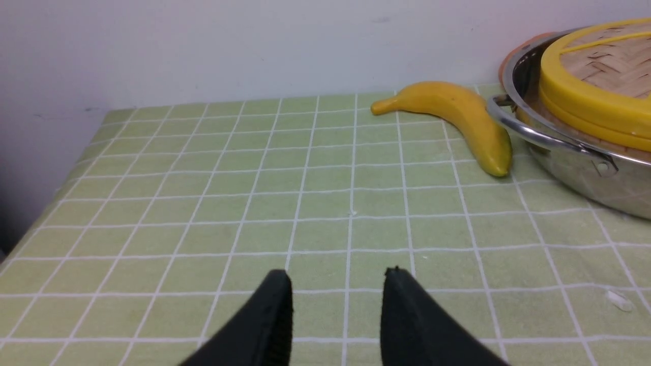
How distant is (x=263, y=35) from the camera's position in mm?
531

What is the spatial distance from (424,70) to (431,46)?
0.030 m

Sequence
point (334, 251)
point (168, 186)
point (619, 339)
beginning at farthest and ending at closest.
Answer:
point (168, 186) → point (334, 251) → point (619, 339)

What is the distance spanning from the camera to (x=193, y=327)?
0.313 m

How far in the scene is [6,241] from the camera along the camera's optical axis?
758 mm

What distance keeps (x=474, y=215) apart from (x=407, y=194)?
0.060 metres

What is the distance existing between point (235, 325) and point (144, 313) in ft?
0.891

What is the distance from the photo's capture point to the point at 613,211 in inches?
14.37

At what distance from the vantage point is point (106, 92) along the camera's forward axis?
0.581m

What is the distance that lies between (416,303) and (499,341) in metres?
0.219

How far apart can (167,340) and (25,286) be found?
0.463ft

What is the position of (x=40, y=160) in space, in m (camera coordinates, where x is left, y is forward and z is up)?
(0.405, 0.650, 0.039)

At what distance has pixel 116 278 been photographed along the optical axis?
0.357m

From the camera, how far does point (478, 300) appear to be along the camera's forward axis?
309 mm

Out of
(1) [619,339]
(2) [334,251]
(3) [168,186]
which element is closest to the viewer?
(1) [619,339]

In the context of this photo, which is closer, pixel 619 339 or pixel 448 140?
pixel 619 339

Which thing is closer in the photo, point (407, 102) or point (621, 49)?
point (621, 49)

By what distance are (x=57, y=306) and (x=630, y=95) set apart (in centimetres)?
44.8

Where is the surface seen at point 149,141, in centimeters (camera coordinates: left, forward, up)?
(20.3, 52.4, 5.4)

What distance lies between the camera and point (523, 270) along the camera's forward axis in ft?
1.068

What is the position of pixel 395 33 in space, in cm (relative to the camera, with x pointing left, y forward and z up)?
(-7.8, 52.6, 17.7)

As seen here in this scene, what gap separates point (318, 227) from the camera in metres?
0.382

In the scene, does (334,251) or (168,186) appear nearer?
(334,251)
